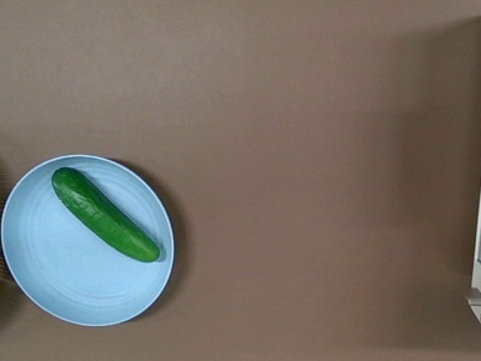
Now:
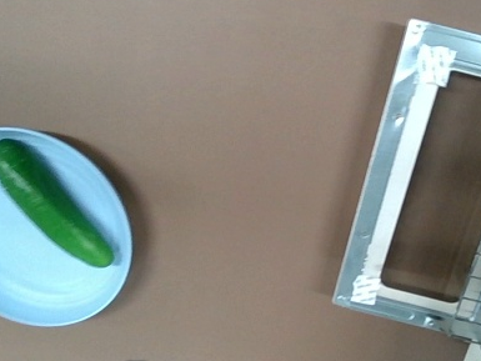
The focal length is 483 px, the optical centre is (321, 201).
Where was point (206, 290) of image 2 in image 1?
[241, 270]
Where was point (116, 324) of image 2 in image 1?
[169, 317]
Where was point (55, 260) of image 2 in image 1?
[111, 267]
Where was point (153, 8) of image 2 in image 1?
[165, 43]
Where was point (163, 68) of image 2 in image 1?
[179, 88]
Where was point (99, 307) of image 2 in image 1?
[151, 300]
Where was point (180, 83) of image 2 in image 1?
[194, 97]
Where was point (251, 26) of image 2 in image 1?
[242, 42]
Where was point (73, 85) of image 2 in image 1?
[111, 116]
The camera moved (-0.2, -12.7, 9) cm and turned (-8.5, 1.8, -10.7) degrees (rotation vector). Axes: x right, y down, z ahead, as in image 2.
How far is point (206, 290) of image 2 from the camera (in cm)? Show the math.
Same point in image 1: (241, 270)
Lens distortion: small
Corrected for the turn = (241, 270) rotated by (8.5, -1.8, 10.7) degrees = (221, 181)
Parallax in y = 181 - 290 = -109 px
Pixels from centre = 181 - 201 = -20 px
Depth = (focal length * move down - pixels from centre * move ahead) / parallax = (483 * (-12.7) - (-20) * 9) / (-109) = (-6134.1 - (-180)) / (-109) = -5954.1 / (-109) = 54.6 cm
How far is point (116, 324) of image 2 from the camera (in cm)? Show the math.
Same point in image 1: (169, 317)
Lens distortion: small
Corrected for the turn = (169, 317) rotated by (8.5, -1.8, 10.7) degrees = (143, 213)
Parallax in y = 213 - 324 = -111 px
Pixels from centre = 213 - 201 = 12 px
Depth = (focal length * move down - pixels from centre * move ahead) / parallax = (483 * (-12.7) - 12 * 9) / (-111) = (-6134.1 - 108) / (-111) = -6242.1 / (-111) = 56.2 cm
